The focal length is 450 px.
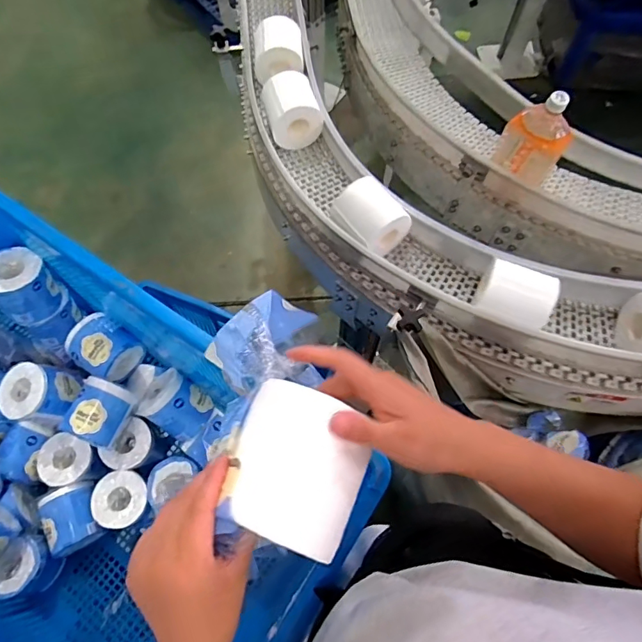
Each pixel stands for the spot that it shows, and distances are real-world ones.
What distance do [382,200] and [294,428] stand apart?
54.4 centimetres

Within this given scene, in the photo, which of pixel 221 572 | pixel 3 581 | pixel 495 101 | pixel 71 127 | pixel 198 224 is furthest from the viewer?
pixel 71 127

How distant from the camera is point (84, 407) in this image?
0.805 metres

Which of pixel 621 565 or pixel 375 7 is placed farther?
pixel 375 7

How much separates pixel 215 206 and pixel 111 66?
3.598 feet

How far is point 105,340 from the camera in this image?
2.770 feet

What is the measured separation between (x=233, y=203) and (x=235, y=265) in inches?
9.99

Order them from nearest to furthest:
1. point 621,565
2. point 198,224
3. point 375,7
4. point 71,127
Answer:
point 621,565 → point 375,7 → point 198,224 → point 71,127

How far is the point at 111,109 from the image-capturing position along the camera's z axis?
215.6 centimetres

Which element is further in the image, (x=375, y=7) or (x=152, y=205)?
(x=152, y=205)

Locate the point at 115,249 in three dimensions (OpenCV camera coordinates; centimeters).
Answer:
(-89.0, -30.9, 191.1)

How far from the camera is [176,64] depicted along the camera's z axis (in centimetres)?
215.8

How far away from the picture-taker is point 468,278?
841 millimetres

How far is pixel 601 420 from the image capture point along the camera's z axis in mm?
887

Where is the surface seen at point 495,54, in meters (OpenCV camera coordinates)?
(0.835, -1.281, 2.222)

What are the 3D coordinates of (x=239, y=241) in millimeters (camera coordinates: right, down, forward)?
(-335, -324, 1834)

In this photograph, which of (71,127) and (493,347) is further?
(71,127)

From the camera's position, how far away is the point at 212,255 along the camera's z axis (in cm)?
188.5

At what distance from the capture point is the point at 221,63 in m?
1.117

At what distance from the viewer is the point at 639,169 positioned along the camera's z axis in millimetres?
934

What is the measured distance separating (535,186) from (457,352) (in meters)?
0.363

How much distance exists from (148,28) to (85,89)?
46.0cm

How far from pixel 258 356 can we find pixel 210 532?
14.0 centimetres
